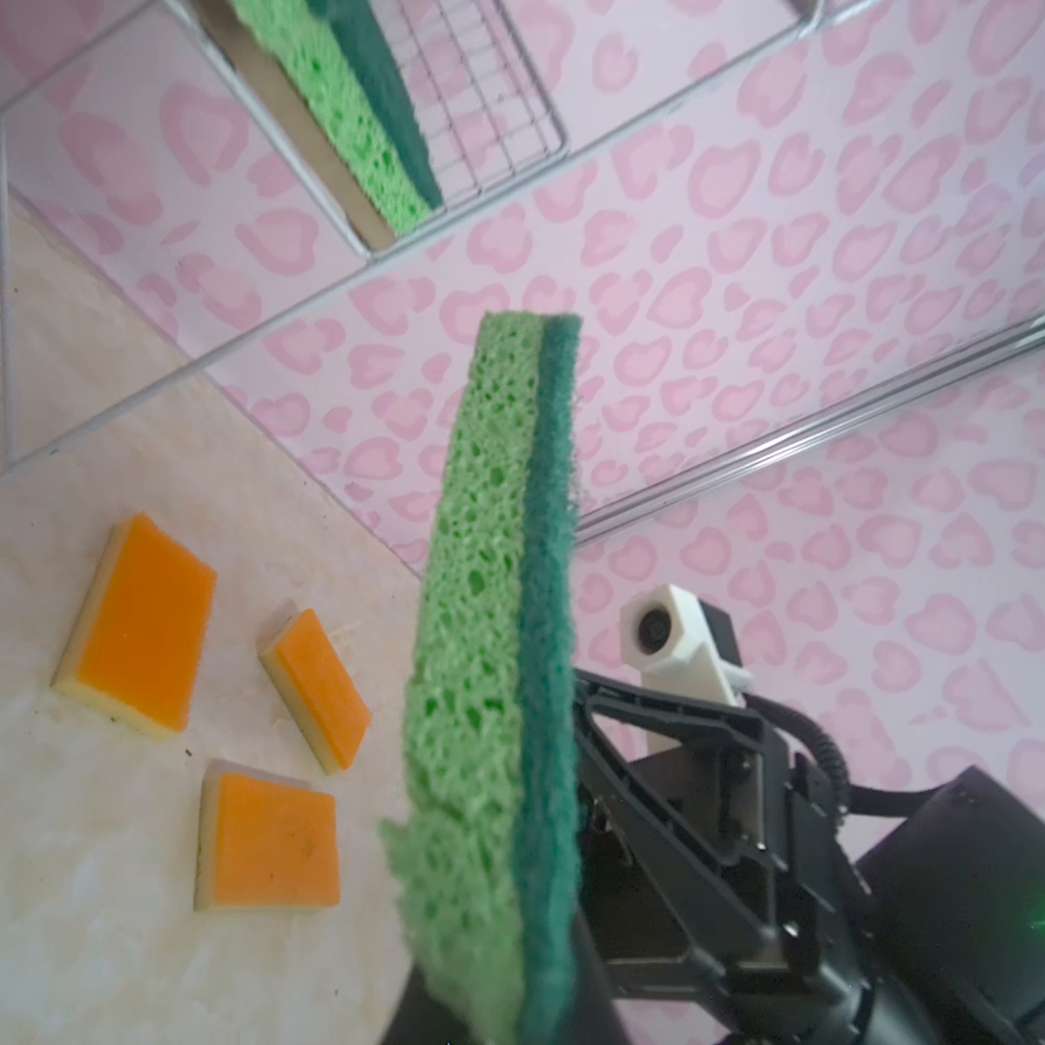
Could you tell me whether the orange sponge @ (135, 643) would fit into a gap 10 cm wide?
A) Yes
B) No
A
Actual length of the orange sponge @ (135, 643), please.
A) 22.5 cm
B) 5.4 cm
C) 11.0 cm
D) 46.0 cm
C
Judging from the image, how far is the green sponge @ (483, 858) from the orange sponge @ (135, 643)?
A) 33.5 cm
B) 17.2 cm
C) 65.1 cm
D) 126.6 cm
A
Guess how far the green sponge @ (483, 858) is from the lens.
A) 6.9 cm
B) 26.1 cm
C) 50.8 cm
D) 13.4 cm
A
